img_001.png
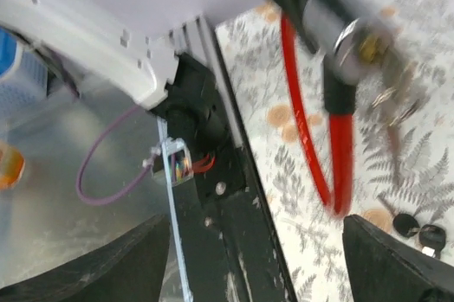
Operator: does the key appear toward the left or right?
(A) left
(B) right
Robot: B
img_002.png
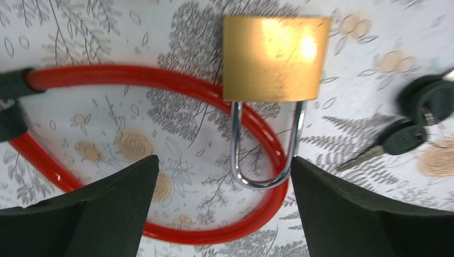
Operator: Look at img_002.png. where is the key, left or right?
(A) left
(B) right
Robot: B
